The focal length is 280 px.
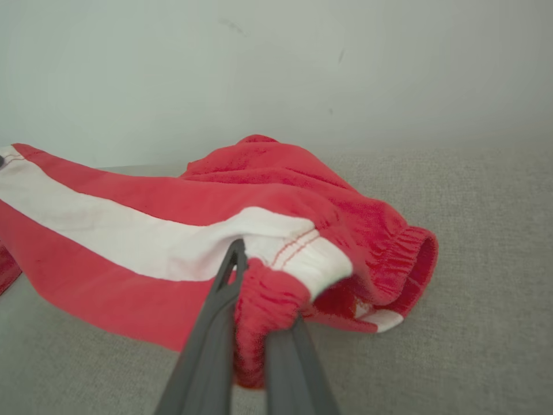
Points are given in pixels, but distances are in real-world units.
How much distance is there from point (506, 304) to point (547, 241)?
50 millimetres

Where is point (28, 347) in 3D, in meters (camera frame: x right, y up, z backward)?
(-0.207, -0.118, -0.215)

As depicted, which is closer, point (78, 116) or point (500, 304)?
point (500, 304)

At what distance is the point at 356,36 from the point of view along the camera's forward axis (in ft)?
1.290

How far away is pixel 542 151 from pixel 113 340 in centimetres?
34.2

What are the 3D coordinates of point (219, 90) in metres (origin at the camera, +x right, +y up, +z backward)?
(-0.107, 0.217, -0.517)

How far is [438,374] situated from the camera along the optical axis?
142 millimetres

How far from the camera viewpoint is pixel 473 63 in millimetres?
387

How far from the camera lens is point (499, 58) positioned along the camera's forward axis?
374 millimetres

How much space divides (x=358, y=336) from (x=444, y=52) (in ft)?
1.299

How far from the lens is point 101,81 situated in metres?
0.568

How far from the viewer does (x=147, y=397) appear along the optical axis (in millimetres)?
169

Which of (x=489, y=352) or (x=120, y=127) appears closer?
(x=489, y=352)

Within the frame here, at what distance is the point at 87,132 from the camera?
72.6 cm

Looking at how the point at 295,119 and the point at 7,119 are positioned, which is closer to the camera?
the point at 295,119

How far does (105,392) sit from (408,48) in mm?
495

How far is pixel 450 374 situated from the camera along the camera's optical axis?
14.1 centimetres

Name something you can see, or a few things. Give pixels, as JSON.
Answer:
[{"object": "elastic waistband", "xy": [260, 282]}, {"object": "shorts", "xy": [290, 166]}]
